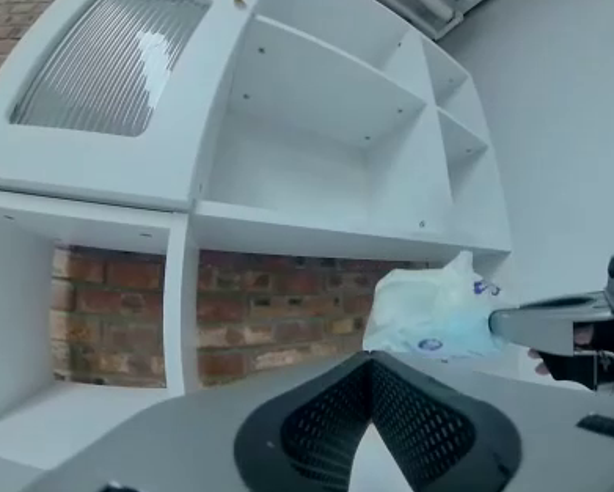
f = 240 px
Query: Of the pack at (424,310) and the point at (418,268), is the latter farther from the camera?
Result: Yes.
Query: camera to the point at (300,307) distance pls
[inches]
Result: 22.3 in.
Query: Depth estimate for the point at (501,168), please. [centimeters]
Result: 73.3 cm.
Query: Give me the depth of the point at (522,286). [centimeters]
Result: 64.7 cm.
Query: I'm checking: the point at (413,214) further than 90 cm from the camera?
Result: No.
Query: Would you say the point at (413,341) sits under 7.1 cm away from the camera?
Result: No.
